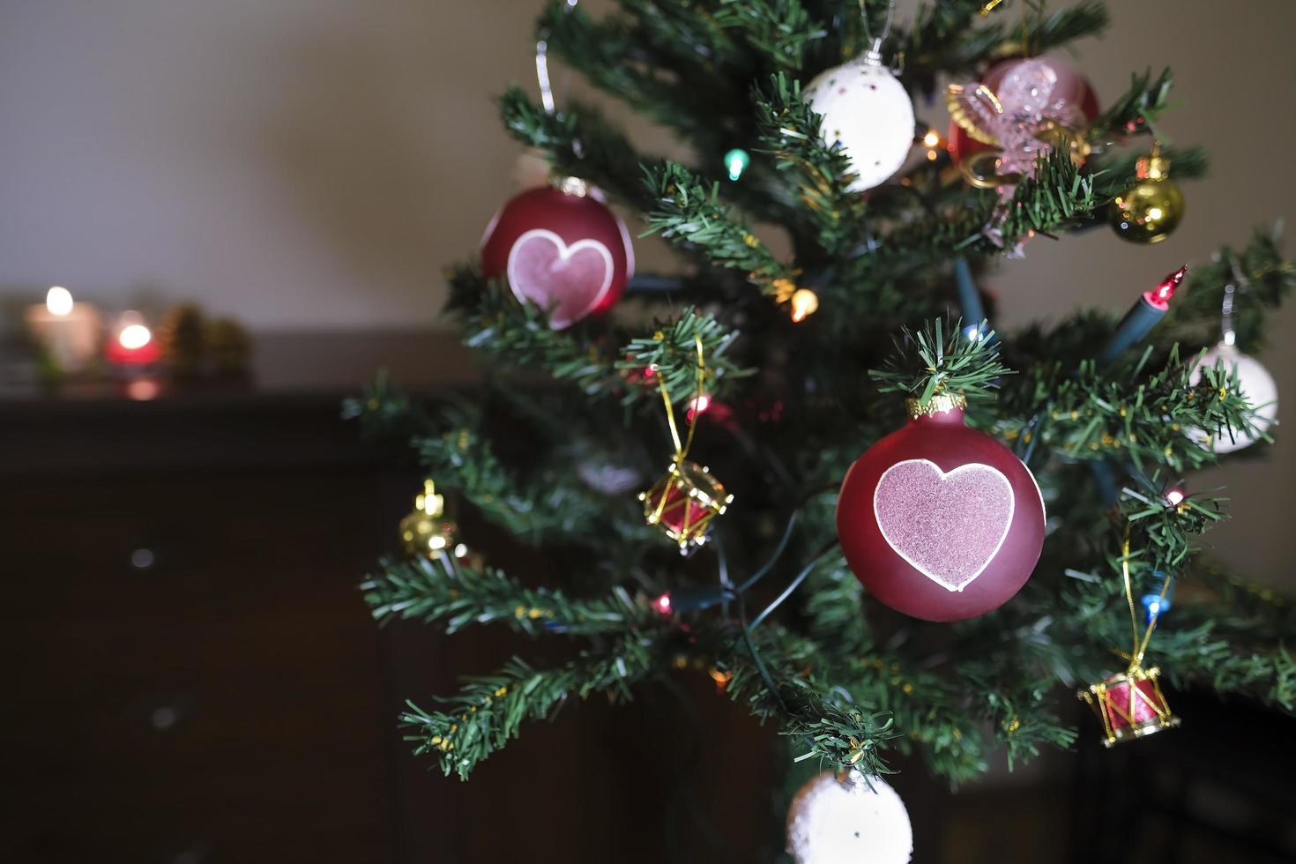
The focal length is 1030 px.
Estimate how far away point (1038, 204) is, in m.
0.38
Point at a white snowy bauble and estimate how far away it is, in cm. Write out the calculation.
Pixel: (865, 116)
Opposite edges: (844, 63), (888, 176)
Apparent size = √((888 − 844)² + (176 − 63)²) = 121 px
True size ≈ 4.8 cm
Depth = focal length × true size / apparent size = 1030 × 4.8 / 121 = 40.9 cm
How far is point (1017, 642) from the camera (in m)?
0.51
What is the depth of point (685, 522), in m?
0.41
